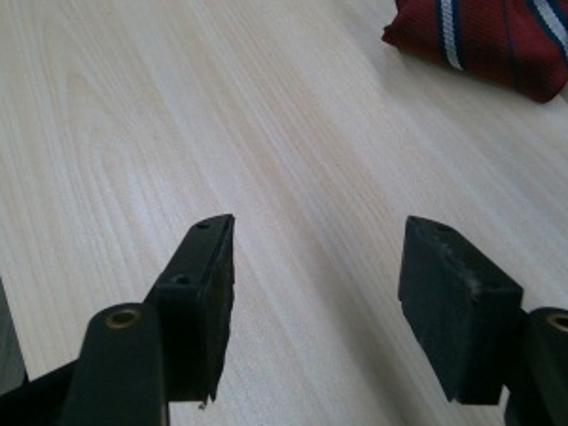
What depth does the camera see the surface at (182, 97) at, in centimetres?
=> 18.7 cm
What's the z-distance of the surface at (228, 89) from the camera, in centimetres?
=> 18.2 cm
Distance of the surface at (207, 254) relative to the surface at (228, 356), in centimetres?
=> 8.1 cm
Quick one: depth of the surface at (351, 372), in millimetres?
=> 141 mm
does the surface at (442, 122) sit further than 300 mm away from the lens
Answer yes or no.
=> No
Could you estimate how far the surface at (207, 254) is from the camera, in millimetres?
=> 83 mm
